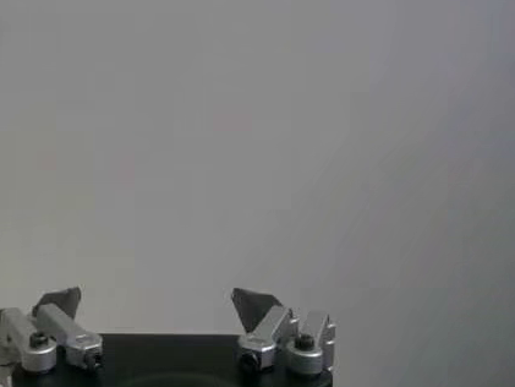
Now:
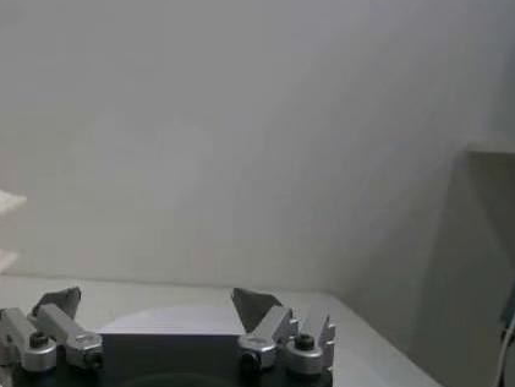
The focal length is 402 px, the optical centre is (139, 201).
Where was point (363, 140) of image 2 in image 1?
[455, 246]
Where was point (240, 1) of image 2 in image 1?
[287, 35]
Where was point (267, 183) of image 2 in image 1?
[299, 283]
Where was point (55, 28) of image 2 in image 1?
[49, 54]
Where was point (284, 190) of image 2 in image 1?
[323, 298]
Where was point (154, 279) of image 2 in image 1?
hidden
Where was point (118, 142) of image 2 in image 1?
[106, 201]
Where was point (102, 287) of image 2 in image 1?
hidden
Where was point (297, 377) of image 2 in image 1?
on the gripper
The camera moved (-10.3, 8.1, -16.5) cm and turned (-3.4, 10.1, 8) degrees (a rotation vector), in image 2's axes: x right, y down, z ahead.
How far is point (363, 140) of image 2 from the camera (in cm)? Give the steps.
Match in image 1: (455, 246)
Lens distortion: small
With the camera's turn undone = (455, 246) rotated by (3.4, -10.1, -8) degrees = (354, 184)
Disparity in y = 184 - 140 = 44 px
Pixels from centre = 184 - 201 = -17 px
Depth = (focal length * move down - pixels from centre * move ahead) / disparity = (402 * 8.1 - (-17) * (-16.5)) / 44 = (3256.2 - 280.5) / 44 = 2975.7 / 44 = 67.6 cm
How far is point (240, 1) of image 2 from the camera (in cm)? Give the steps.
Match in image 1: (287, 35)
Lens distortion: small
With the camera's turn undone = (287, 35) rotated by (3.4, -10.1, -8) degrees = (188, 0)
Disparity in x = 188 - 240 = -52 px
Pixels from centre = 188 - 139 = 49 px
Depth = (focal length * move right - pixels from centre * move ahead) / disparity = (402 * (-10.3) - 49 * (-16.5)) / (-52) = (-4140.6 - (-808.5)) / (-52) = -3332.1 / (-52) = 64.1 cm
